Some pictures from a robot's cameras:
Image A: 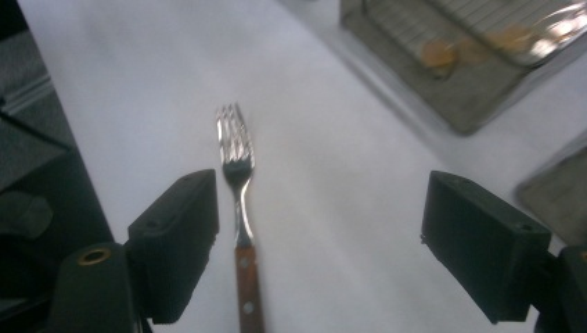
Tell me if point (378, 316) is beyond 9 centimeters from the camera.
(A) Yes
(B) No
A
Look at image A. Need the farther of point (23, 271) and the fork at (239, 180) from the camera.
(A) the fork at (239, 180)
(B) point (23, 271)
B
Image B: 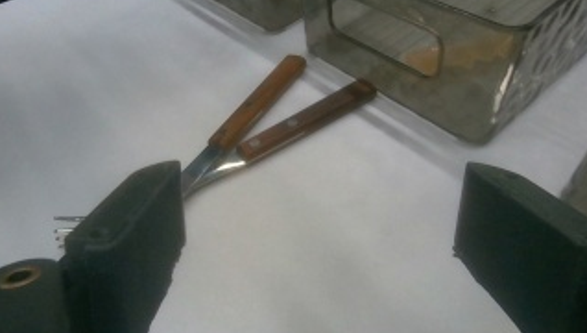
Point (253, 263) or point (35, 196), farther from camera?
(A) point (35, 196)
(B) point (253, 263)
A
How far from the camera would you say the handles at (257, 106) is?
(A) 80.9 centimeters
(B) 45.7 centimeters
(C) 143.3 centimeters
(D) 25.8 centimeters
D
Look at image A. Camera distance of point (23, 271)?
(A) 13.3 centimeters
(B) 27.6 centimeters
B
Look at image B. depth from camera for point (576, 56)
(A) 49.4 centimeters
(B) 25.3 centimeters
B
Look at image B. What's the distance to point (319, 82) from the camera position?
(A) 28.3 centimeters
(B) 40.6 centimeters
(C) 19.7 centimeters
A
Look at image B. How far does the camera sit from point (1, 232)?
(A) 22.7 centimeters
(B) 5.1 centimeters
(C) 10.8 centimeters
A
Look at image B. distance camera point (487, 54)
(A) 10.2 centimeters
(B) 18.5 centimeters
B
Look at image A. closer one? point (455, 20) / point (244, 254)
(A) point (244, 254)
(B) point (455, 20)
B
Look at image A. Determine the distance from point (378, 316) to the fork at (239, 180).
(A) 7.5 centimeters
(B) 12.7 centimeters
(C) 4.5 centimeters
B
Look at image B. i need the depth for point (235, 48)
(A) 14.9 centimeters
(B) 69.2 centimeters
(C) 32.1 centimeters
C
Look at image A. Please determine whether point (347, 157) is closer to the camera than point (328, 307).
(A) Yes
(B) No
B
